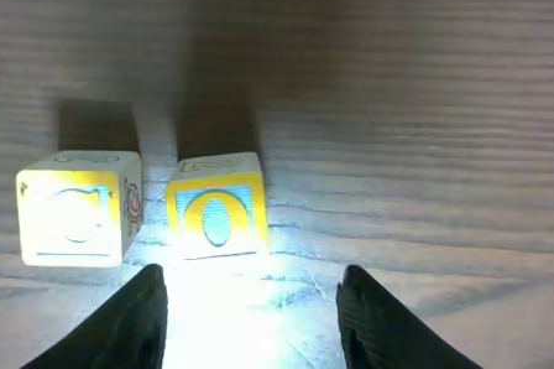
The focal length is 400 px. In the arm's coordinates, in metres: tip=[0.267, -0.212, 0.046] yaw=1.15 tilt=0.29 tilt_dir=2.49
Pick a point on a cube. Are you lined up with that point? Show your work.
Cube: pixel (79, 188)
Going straight down, the gripper lands at: (240, 243)
Error right in the image ≈ -0.047 m
Error up in the image ≈ 0.016 m
Image right, in the arm's axes = (cos(yaw), sin(yaw)) = (cos(1.15), sin(1.15)) = (0.408, 0.913)
Image up, in the arm's axes = (-sin(yaw), cos(yaw)) = (-0.913, 0.408)
Move = error right × image right + error up × image up = -0.047 × (0.408, 0.913) + 0.016 × (-0.913, 0.408) = (-0.034, -0.036) m
Target = tip + move = (0.267, -0.212) + (-0.034, -0.036) = (0.233, -0.248) m
Length of the move = √((-0.034)² + (-0.036)²) = 0.050 m
Lined up (within 0.02 m)? 0.050 ≥ 0.02, so no
